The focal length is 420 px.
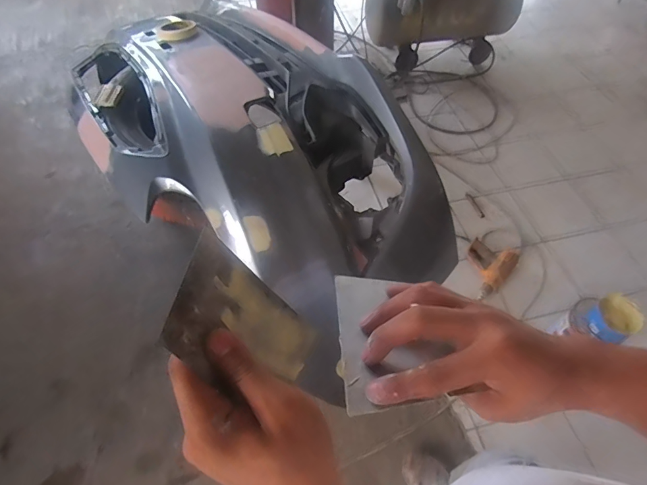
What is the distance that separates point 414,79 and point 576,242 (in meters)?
1.351

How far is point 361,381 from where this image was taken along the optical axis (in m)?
0.284

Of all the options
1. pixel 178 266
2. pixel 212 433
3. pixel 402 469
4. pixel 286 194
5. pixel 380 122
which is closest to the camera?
pixel 212 433

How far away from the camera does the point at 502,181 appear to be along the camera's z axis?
2.100 meters

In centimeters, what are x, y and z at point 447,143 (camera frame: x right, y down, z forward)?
(67.3, -54.0, 228.1)

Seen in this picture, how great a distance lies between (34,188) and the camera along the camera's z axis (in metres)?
2.026

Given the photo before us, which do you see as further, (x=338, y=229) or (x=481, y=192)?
(x=481, y=192)

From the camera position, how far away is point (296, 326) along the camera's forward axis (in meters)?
0.325

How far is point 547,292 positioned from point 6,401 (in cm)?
198.8

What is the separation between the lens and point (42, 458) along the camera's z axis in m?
1.317

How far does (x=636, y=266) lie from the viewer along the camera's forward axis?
1.774 meters

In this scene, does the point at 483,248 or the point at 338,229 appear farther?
the point at 483,248

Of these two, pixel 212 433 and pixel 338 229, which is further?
pixel 338 229

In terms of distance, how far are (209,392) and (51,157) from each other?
2410 millimetres

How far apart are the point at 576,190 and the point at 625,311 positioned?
89.9 centimetres

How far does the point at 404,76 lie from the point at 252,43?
1666 mm

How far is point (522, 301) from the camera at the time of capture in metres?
1.639

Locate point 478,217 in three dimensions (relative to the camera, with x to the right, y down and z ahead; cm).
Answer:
(70.9, -11.3, 192.2)

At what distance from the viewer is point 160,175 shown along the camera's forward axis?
82.1 cm

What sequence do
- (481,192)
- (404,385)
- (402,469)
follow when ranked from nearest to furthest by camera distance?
1. (404,385)
2. (402,469)
3. (481,192)

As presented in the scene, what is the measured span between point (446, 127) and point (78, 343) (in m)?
2.059

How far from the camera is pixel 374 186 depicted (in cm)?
201.5

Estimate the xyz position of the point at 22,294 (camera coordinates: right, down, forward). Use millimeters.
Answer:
(-1157, 199, 1608)
